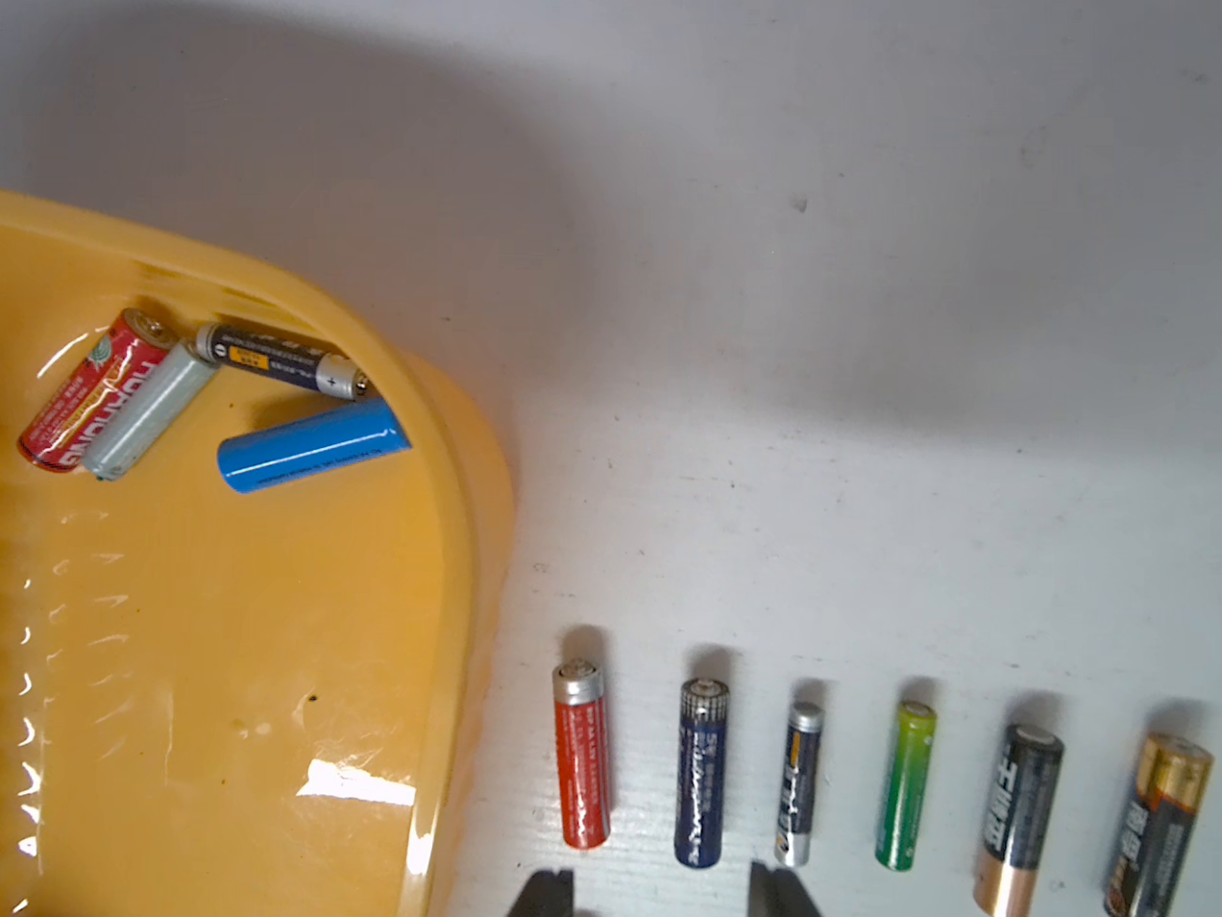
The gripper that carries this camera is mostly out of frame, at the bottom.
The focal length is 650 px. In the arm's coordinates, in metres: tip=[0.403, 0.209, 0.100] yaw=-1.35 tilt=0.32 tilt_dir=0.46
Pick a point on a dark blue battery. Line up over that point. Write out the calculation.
Dark blue battery: at (706, 697)
Where the gripper would land: (677, 691)
Offset right in the image ≈ 0.008 m
Offset up in the image ≈ -0.001 m
Image right, in the arm's axes = (cos(yaw), sin(yaw)) = (cos(-1.35), sin(-1.35)) = (0.219, -0.976)
Image up, in the arm's axes = (-sin(yaw), cos(yaw)) = (0.976, 0.219)
Move = offset right × image right + offset up × image up = 0.008 × (0.219, -0.976) + (-0.001) × (0.976, 0.219) = (0.001, -0.008) m
Goal = tip + move = (0.403, 0.209) + (0.001, -0.008) = (0.404, 0.201) m
Distance to move = √(0.001² + (-0.008)²) = 0.008 m
Lined up already (within 0.02 m)? 0.008 < 0.02, so yes
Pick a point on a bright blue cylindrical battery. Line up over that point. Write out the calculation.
Bright blue cylindrical battery: at (316, 445)
Where the gripper would land: (677, 691)
Offset right in the image ≈ -0.092 m
Offset up in the image ≈ 0.060 m
Image right, in the arm's axes = (cos(yaw), sin(yaw)) = (cos(-1.35), sin(-1.35)) = (0.219, -0.976)
Image up, in the arm's axes = (-sin(yaw), cos(yaw)) = (0.976, 0.219)
Move = offset right × image right + offset up × image up = -0.092 × (0.219, -0.976) + 0.060 × (0.976, 0.219) = (0.038, 0.103) m
Goal = tip + move = (0.403, 0.209) + (0.038, 0.103) = (0.441, 0.312) m
Distance to move = √(0.038² + 0.103²) = 0.110 m
Lined up already (within 0.02 m)? 0.110 ≥ 0.02, so no
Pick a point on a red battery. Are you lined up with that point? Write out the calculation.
Red battery: at (136, 340)
Where the gripper would land: (677, 691)
Offset right in the image ≈ -0.138 m
Offset up in the image ≈ 0.084 m
Image right, in the arm's axes = (cos(yaw), sin(yaw)) = (cos(-1.35), sin(-1.35)) = (0.219, -0.976)
Image up, in the arm's axes = (-sin(yaw), cos(yaw)) = (0.976, 0.219)
Move = offset right × image right + offset up × image up = -0.138 × (0.219, -0.976) + 0.084 × (0.976, 0.219) = (0.052, 0.153) m
Goal = tip + move = (0.403, 0.209) + (0.052, 0.153) = (0.455, 0.362) m
Distance to move = √(0.052² + 0.153²) = 0.162 m
Lined up (within 0.02 m)? 0.162 ≥ 0.02, so no
